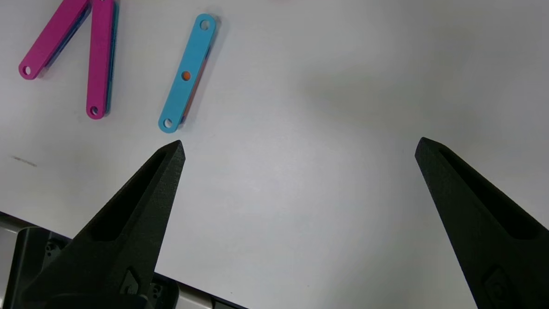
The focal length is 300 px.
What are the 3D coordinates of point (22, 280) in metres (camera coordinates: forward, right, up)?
(0.461, -0.390, -0.194)

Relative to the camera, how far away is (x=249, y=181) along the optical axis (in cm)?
31.2

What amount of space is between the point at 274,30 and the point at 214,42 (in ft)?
0.196

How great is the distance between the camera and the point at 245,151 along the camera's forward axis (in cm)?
30.8

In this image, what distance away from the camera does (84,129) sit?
1.098 ft

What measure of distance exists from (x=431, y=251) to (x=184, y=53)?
30.7cm

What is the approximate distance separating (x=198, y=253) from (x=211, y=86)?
0.181 m

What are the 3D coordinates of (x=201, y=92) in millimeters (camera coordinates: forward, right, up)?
(307, -73, 63)

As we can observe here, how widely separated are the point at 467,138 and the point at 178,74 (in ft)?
0.907

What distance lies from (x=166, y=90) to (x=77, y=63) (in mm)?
105

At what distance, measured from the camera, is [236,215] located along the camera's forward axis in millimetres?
320

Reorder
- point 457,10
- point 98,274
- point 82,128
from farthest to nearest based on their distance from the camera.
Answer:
point 82,128, point 457,10, point 98,274

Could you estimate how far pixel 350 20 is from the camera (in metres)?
0.276

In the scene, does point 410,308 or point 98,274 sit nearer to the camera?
point 98,274

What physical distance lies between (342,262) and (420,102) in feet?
0.572

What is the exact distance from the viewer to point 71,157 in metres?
0.342

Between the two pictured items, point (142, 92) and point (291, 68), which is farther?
point (142, 92)

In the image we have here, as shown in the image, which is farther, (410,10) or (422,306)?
(422,306)

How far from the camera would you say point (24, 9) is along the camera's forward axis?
0.325m

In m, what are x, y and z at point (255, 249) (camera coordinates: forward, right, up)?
(0.321, -0.020, -0.102)

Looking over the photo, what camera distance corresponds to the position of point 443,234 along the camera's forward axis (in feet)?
0.946

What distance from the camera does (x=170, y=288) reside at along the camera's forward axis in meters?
0.425

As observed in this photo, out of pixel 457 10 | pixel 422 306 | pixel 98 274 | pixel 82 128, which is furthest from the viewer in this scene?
pixel 82 128
